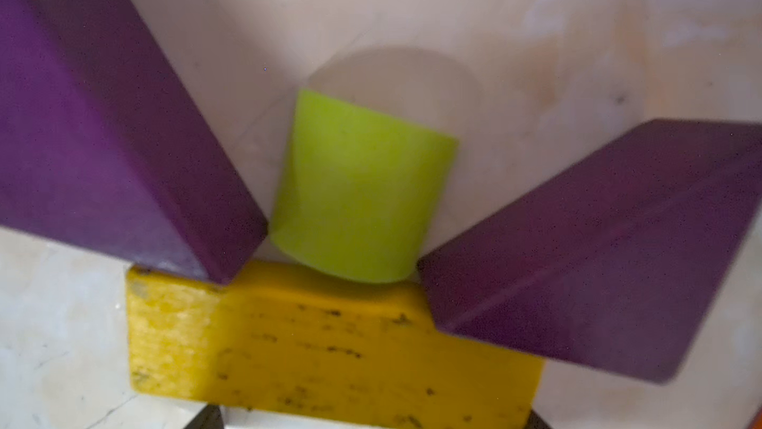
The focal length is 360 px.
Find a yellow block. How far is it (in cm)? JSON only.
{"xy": [293, 340], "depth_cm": 7.6}
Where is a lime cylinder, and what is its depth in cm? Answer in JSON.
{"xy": [374, 200], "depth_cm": 6.6}
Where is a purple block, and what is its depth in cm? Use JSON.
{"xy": [98, 165], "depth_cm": 5.6}
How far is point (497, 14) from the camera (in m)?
0.074
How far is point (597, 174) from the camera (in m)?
0.073
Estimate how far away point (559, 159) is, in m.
0.082
